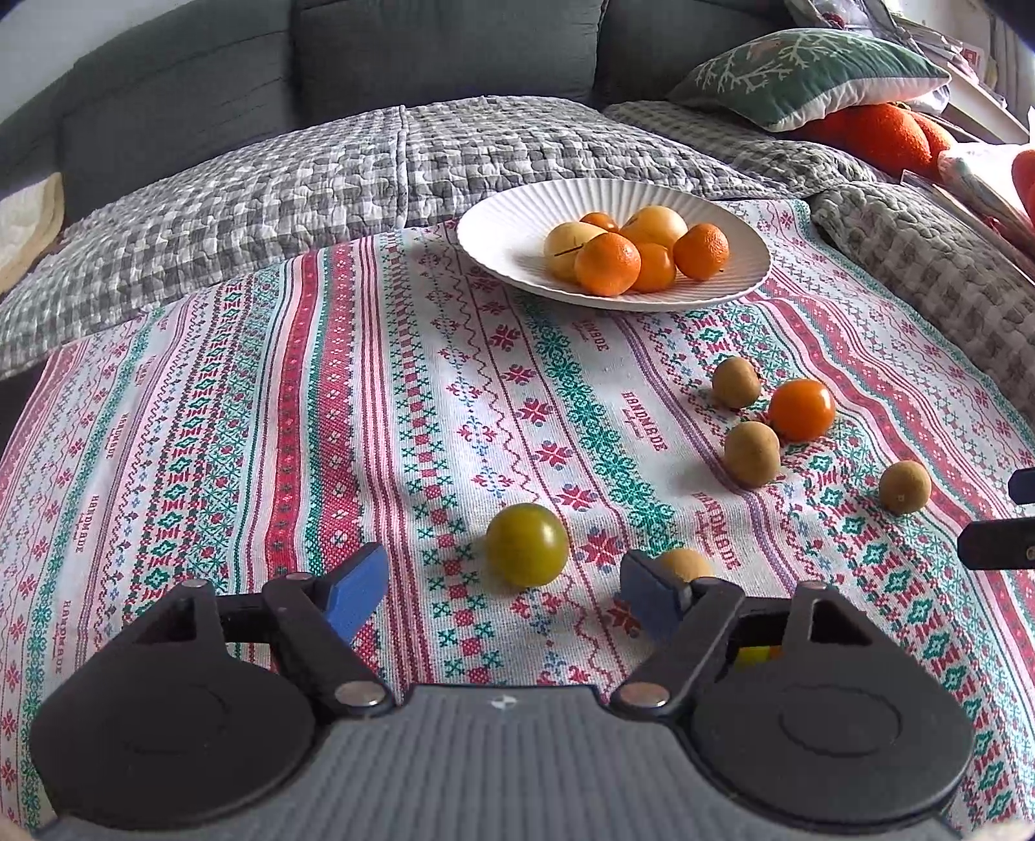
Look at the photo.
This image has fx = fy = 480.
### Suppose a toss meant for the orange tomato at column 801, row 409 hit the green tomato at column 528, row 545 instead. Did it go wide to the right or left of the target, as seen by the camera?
Left.

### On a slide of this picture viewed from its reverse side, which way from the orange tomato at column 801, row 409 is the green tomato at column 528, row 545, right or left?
Right.

